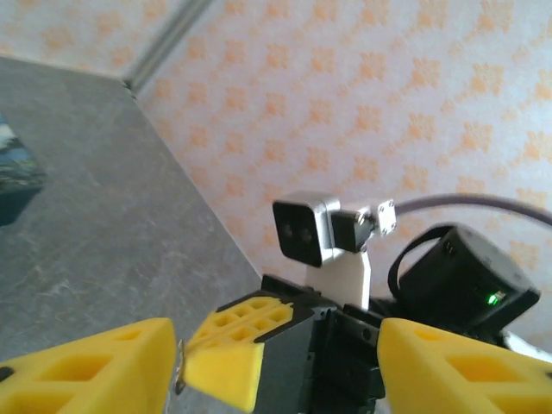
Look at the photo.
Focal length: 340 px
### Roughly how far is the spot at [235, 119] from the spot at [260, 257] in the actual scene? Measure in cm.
Roughly 31.1 cm in a straight line.

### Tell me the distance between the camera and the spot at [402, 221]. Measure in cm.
I'd say 66.3 cm.

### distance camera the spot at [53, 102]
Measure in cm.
The camera is 53.9 cm from the spot at [53, 102].

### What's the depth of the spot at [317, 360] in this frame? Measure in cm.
About 19.5 cm.

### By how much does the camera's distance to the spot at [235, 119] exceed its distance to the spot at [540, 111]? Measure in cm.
I'd say 18.6 cm.

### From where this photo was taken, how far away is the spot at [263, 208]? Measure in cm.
It's about 75.0 cm away.

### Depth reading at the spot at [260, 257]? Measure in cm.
Maybe 77.2 cm.

